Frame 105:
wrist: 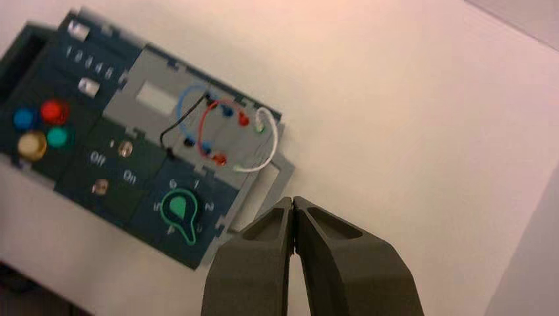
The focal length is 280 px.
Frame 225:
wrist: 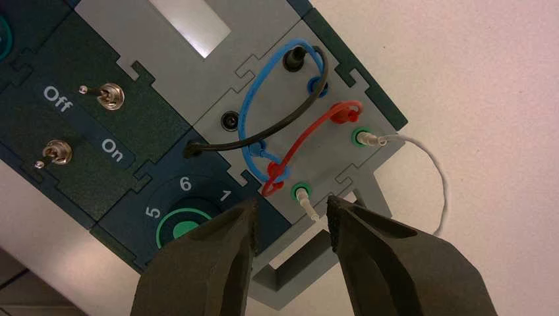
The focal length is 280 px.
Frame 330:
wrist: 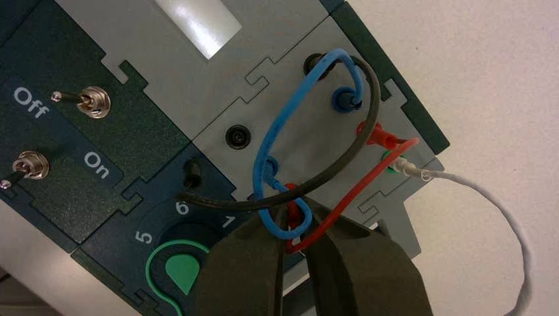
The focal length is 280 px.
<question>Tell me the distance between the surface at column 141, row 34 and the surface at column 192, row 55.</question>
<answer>~2.7 centimetres</answer>
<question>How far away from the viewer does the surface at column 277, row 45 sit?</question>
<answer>~14.3 centimetres</answer>
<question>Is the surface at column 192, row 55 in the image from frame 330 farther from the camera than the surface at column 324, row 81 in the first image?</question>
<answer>no</answer>
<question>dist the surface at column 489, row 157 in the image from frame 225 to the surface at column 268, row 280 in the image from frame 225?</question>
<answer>~25.7 centimetres</answer>
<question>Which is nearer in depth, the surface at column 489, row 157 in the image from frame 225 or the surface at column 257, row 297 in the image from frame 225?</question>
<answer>the surface at column 257, row 297 in the image from frame 225</answer>
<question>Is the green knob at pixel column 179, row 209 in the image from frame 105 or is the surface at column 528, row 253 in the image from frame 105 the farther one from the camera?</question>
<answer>the surface at column 528, row 253 in the image from frame 105</answer>
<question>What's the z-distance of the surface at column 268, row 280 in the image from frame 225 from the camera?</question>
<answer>~22.1 centimetres</answer>
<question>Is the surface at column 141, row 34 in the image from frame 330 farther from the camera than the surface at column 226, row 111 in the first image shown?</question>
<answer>no</answer>
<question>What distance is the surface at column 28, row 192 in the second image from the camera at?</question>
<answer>~28.1 centimetres</answer>
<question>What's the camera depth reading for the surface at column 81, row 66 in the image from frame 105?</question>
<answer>~35.2 centimetres</answer>
